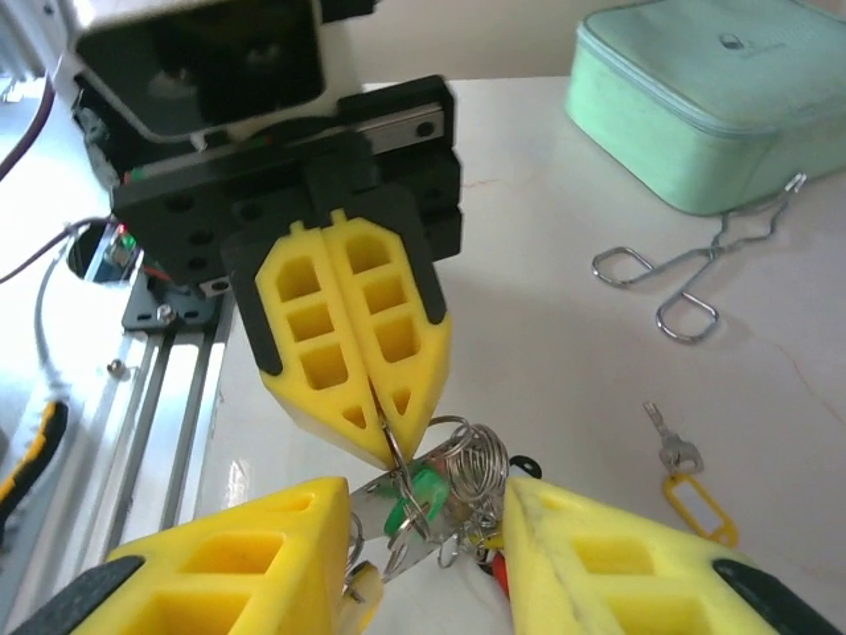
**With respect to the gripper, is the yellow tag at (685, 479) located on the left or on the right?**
Right

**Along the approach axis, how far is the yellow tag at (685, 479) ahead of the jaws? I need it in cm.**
17.2 cm

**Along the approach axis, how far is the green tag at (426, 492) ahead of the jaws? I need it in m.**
0.027 m

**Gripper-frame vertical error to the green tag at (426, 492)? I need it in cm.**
Down 2.5 cm

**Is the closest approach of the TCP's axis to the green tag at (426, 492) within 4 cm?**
Yes

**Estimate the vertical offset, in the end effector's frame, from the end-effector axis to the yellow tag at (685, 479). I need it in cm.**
Down 15.9 cm

